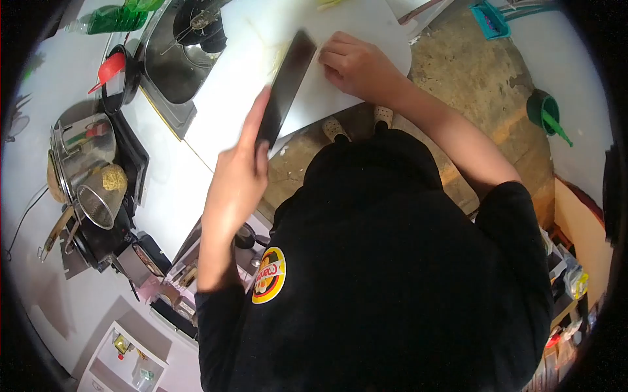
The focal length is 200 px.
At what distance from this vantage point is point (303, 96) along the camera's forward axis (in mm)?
268

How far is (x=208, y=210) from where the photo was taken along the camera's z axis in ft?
0.700

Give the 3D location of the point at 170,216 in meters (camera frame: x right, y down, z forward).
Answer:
(-0.454, 0.063, 0.533)

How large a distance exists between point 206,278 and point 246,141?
0.671 ft

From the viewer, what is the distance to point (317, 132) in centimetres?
117.9

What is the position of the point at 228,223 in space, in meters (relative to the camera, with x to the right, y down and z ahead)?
(-0.094, 0.031, 0.214)

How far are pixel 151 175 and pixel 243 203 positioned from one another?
1.560ft

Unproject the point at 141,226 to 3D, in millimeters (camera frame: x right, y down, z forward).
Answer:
(-738, 130, 637)

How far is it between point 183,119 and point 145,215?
48.0 centimetres

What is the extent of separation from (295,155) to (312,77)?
3.506 ft

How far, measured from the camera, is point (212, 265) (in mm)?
238

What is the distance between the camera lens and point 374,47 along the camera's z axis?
185 mm

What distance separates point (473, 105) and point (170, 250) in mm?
1751

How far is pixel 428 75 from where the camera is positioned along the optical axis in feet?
2.781

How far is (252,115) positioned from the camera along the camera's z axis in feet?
0.640

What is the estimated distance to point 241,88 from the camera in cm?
29.3

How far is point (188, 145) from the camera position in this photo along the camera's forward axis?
37.5 cm
